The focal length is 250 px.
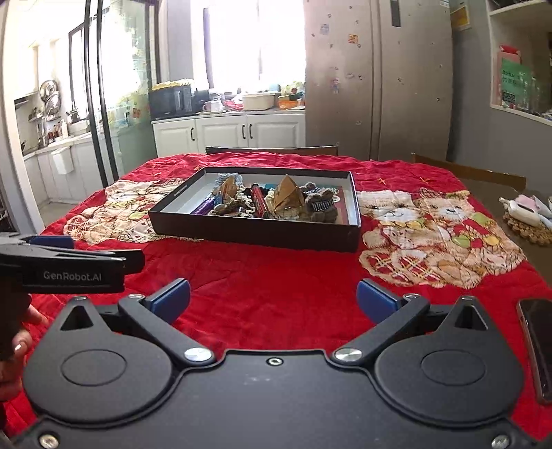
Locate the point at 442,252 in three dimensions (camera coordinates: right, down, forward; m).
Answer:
(0.241, 0.051, 0.309)

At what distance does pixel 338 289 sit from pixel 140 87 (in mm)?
2445

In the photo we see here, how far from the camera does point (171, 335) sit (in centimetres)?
6.3

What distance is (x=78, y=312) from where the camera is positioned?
65mm

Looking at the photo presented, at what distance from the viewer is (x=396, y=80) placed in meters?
1.189

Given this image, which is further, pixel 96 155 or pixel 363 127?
pixel 96 155

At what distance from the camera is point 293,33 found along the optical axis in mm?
1830

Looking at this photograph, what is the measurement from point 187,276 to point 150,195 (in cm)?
31.9

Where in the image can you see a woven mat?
(526,231)

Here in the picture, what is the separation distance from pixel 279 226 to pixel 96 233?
340 mm

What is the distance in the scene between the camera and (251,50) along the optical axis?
6.509ft

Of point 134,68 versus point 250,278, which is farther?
point 134,68

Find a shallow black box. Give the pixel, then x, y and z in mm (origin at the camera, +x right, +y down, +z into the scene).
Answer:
[255,233], at (-25, 22, 346)

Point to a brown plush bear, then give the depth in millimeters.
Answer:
[321, 205], 380 millimeters

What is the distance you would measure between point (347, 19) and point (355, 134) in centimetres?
69.7

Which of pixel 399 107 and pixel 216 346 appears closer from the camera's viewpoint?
pixel 216 346

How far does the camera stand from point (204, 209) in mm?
424

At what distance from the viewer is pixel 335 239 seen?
1.066 ft

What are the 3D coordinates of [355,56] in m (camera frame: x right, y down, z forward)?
(0.454, -0.895, 1.178)

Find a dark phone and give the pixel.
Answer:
(538,345)

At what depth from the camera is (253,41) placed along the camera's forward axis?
1.941 meters
